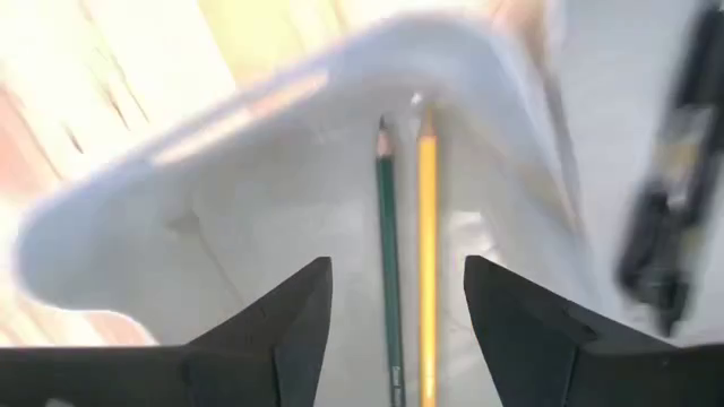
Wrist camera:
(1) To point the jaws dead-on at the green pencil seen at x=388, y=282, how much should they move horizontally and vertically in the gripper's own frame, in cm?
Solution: 0.2 centimeters to the right; 4.1 centimeters down
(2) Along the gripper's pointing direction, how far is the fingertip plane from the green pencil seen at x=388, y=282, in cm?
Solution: 5.6 centimeters
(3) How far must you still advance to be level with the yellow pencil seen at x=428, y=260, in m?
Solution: 0.055 meters
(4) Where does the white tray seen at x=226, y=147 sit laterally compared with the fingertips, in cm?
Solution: 7.2 centimeters to the left
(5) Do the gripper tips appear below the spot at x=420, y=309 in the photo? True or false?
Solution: False
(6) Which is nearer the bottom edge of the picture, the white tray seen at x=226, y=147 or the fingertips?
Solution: The fingertips
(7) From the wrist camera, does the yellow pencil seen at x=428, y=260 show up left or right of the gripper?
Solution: Right
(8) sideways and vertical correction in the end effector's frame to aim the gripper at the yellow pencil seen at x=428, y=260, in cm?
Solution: 1.9 centimeters to the right; 2.8 centimeters down
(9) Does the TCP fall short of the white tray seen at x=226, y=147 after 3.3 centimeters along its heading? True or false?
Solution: True
